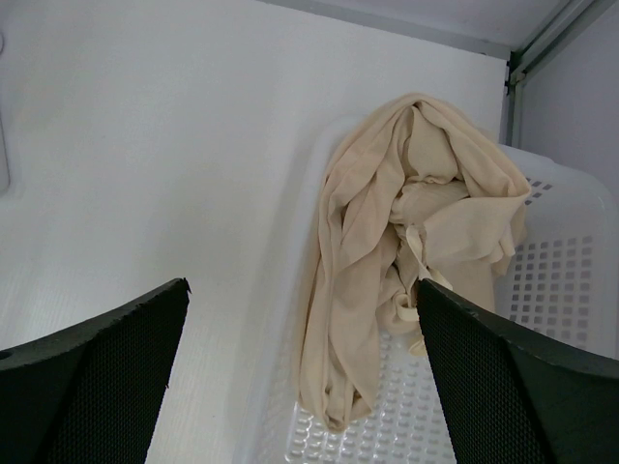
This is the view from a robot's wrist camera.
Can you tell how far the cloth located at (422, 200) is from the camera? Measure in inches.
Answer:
11.3
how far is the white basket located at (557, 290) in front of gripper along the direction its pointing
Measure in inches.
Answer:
3.9
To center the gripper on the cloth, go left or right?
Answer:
right
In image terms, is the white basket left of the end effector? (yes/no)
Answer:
no
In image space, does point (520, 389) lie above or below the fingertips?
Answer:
below
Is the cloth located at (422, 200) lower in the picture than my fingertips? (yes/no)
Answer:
no
